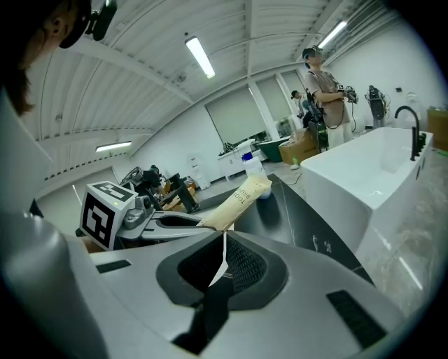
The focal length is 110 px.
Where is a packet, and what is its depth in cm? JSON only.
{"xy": [238, 199], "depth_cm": 16.7}
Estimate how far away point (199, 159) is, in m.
3.635
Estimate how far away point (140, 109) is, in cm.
200.2
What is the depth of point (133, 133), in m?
2.505
